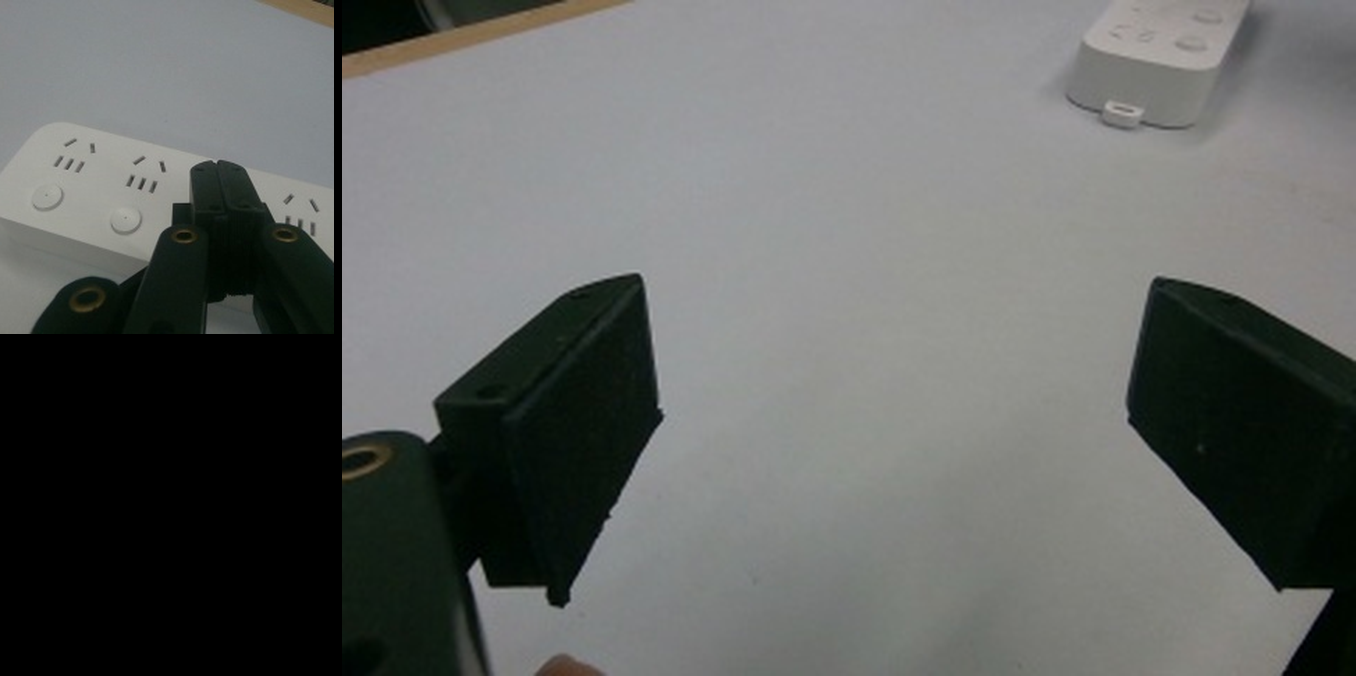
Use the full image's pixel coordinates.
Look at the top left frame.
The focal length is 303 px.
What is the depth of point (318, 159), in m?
0.22
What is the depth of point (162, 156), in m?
0.17
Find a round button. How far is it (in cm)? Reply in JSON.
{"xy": [48, 198], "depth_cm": 14.7}
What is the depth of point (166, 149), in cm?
17.3
